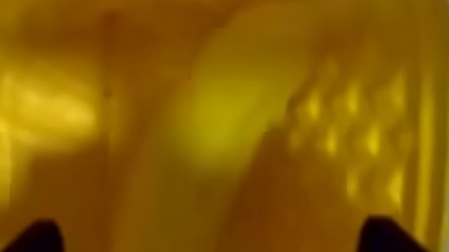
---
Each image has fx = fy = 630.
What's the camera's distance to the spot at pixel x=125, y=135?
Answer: The depth is 24.0cm.
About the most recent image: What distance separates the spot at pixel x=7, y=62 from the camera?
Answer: 23.0cm from the camera.
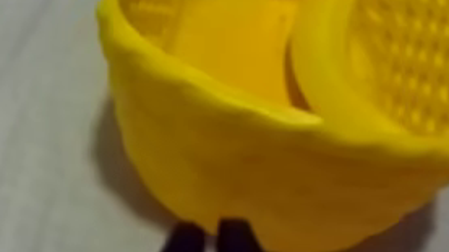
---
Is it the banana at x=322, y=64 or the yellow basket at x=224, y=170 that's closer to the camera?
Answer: It's the yellow basket.
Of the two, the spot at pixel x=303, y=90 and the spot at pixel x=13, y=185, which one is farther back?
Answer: The spot at pixel x=303, y=90, it's more distant.
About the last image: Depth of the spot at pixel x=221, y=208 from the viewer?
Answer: The camera is 25.7cm from the spot at pixel x=221, y=208.
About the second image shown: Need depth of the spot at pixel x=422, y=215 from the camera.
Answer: It's 33.5cm away.
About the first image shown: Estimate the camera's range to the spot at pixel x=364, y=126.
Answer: Roughly 20.4cm from the viewpoint.
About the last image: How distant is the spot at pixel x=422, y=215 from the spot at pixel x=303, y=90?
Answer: Around 9.7cm, point to point.
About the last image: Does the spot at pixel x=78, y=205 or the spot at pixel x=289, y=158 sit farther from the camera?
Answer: The spot at pixel x=78, y=205, it's more distant.
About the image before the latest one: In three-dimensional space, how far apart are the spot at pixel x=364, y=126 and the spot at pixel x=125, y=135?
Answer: Looks like 9.1cm.
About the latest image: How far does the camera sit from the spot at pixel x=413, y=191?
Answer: 23.6cm.
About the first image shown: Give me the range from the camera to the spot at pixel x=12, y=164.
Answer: Estimated at 23.2cm.
